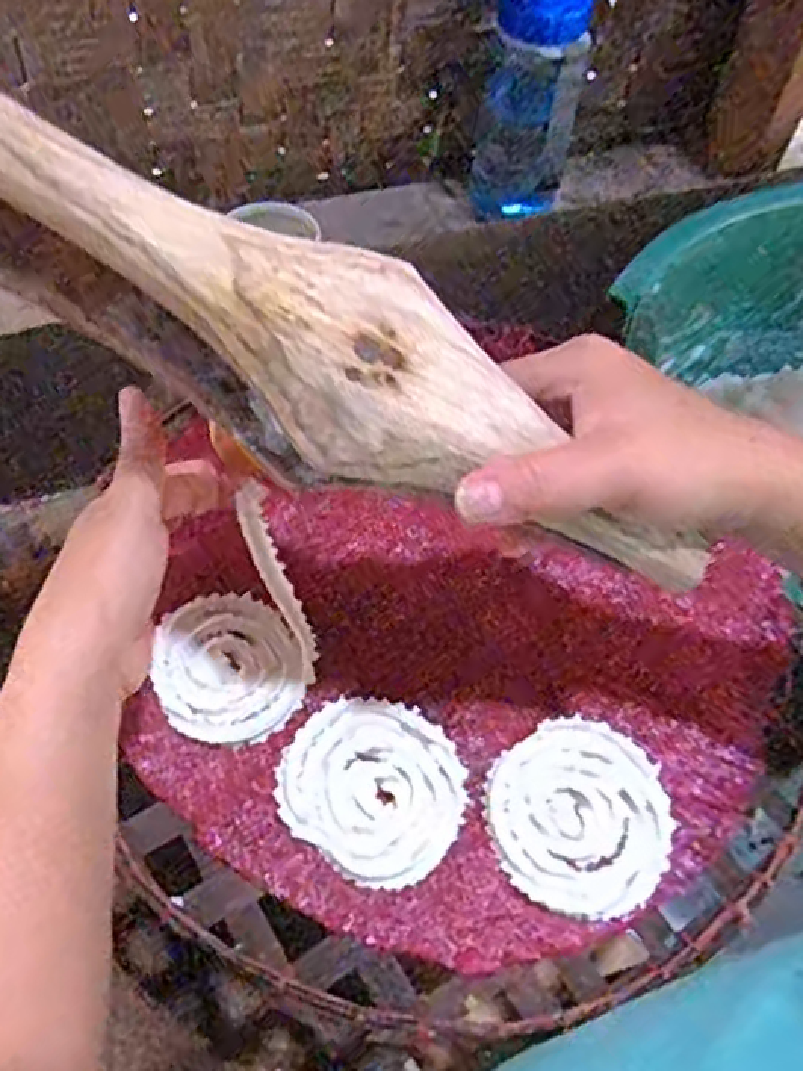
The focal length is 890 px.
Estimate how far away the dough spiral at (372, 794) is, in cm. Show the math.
Edge pixels: (273, 793), (467, 793)
True span ~ 8.9 cm
Apparent span = 467 - 273 = 194 px
Distance = focal length * true span / apparent span = 890 * 8.9 / 194 = 40.8 cm
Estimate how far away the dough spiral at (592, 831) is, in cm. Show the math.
Edge pixels: (580, 717), (580, 920)
True span ~ 9.1 cm
Apparent span = 920 - 717 = 203 px
Distance = focal length * true span / apparent span = 890 * 9.1 / 203 = 39.9 cm
